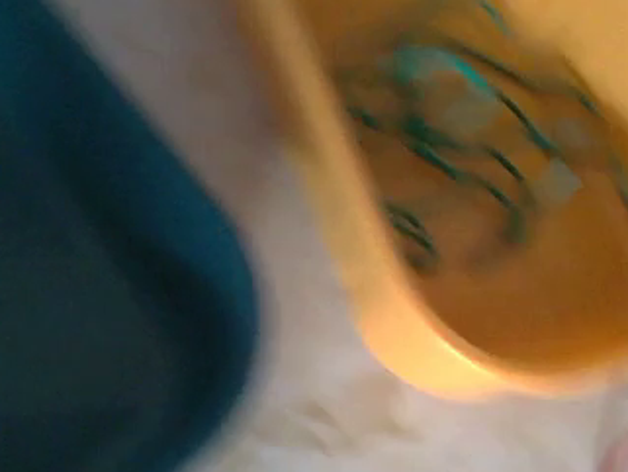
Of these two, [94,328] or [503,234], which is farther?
[503,234]

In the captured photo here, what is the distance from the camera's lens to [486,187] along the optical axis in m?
0.328

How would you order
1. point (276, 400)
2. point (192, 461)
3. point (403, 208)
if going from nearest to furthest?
point (192, 461) → point (276, 400) → point (403, 208)

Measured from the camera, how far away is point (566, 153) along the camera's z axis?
0.348 metres

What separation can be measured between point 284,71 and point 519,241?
0.123 m

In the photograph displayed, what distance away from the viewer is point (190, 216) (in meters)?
0.236

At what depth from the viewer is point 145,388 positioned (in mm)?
252

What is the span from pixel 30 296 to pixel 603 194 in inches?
9.50

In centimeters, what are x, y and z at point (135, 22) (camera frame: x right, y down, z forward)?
(-7.4, -8.8, 31.7)

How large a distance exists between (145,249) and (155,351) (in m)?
0.037

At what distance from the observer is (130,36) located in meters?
0.313

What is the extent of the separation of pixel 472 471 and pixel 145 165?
0.157 meters

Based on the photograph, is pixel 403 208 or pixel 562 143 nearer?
pixel 403 208

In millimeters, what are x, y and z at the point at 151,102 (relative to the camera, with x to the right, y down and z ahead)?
(-64, -53, 303)

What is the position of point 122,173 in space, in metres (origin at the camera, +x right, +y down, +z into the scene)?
(-0.065, -0.021, 0.259)

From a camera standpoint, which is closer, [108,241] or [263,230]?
[108,241]

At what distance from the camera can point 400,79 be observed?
0.339 meters

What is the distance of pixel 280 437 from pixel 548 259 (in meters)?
0.136

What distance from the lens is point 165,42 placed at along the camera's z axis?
0.317 metres

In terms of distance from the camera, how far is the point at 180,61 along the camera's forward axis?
0.315 m

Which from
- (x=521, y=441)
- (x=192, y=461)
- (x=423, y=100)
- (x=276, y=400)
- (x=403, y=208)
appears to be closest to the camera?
(x=192, y=461)

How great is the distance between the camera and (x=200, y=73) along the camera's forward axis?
1.033ft

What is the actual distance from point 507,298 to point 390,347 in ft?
0.225
